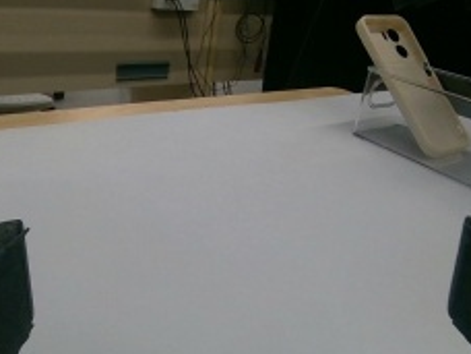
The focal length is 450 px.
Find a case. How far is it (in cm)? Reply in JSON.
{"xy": [416, 85], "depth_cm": 45.7}
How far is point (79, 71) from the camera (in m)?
1.486
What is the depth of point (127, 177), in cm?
34.7
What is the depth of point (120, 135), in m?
0.419
